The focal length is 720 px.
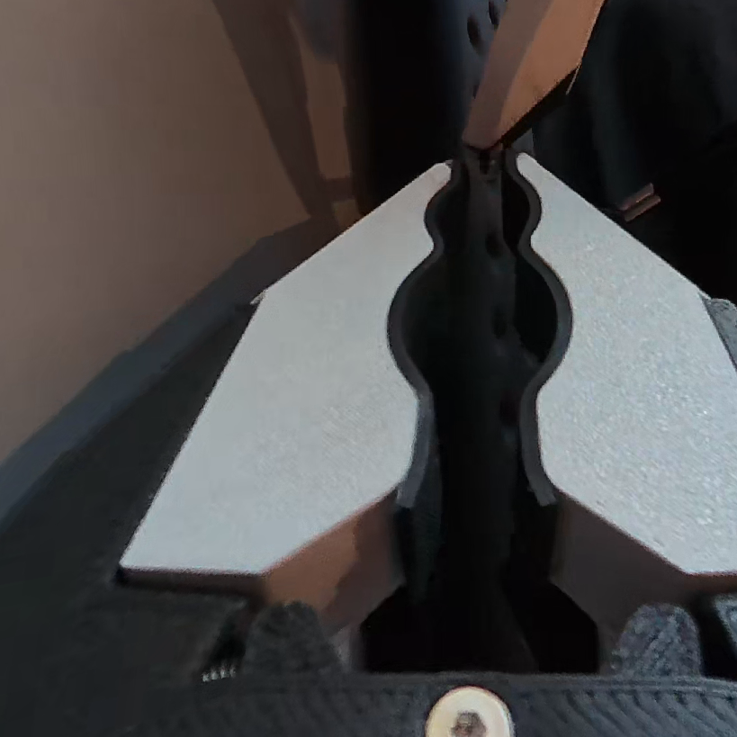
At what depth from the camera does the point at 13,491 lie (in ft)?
0.305

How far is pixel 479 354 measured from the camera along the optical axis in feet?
0.568

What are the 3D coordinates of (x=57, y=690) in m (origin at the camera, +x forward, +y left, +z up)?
(0.067, 0.023, -0.024)

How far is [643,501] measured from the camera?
0.230ft

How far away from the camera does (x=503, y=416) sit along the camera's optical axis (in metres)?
0.181

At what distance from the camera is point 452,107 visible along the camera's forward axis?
17.8cm

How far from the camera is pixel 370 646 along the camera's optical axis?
161 millimetres

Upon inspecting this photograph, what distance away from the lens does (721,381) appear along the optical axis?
3.11 inches

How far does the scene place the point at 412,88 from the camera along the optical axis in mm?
174

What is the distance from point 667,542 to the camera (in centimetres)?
6.7
